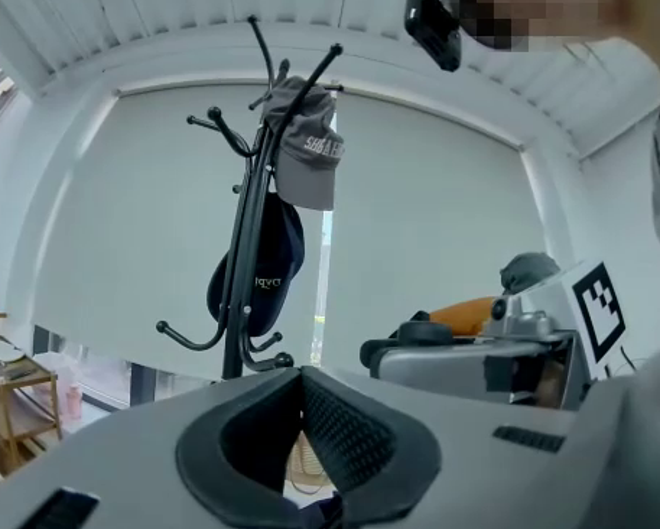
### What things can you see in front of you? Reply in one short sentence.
I can see a black coat rack with caps on it, pale window blinds, a grey case-like object, a black-and-white marker and a small wooden stand.

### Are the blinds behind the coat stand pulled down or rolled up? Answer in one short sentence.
The blinds are pulled down.

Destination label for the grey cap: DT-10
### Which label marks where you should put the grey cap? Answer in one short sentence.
The grey cap should go to the place labelled DT-10.

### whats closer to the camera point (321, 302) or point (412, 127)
It looks like point (321, 302) is nearer.

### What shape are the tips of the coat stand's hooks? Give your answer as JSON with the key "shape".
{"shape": "round"}

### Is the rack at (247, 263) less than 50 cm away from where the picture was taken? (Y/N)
Y

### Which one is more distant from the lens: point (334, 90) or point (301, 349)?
That would be point (301, 349).

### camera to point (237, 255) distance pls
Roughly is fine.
Estimated at 33 cm.

